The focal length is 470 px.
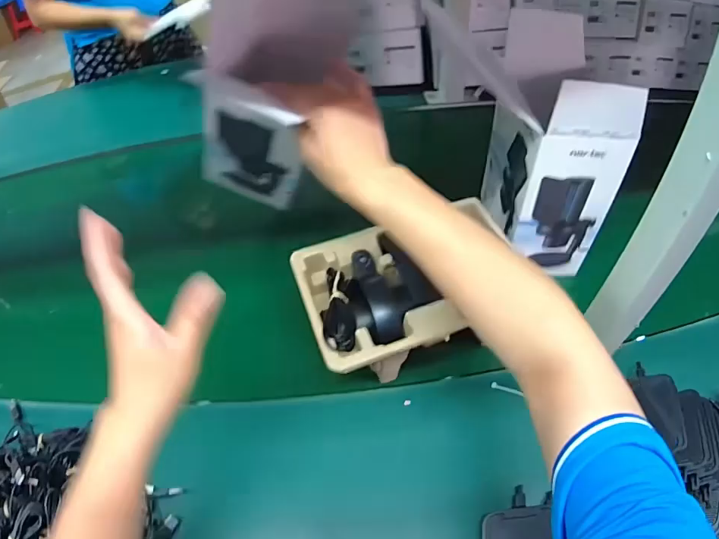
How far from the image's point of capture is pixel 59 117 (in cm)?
99.0

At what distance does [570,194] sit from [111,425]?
19.01 inches

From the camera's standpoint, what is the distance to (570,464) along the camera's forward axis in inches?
9.75

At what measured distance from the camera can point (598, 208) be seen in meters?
0.490

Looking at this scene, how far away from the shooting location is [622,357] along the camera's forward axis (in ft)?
1.712

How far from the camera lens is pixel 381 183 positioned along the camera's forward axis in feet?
1.166

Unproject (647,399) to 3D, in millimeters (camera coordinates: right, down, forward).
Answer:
(337, 152, 447)

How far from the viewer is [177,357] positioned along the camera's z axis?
0.944ft

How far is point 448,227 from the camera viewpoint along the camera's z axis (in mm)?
343

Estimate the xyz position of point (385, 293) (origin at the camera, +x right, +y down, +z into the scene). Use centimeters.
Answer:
(2.7, 2.5, 48.6)

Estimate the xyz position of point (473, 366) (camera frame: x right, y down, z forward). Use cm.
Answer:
(13.5, 11.5, 53.1)

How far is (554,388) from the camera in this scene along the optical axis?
0.947 ft

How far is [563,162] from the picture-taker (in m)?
0.434
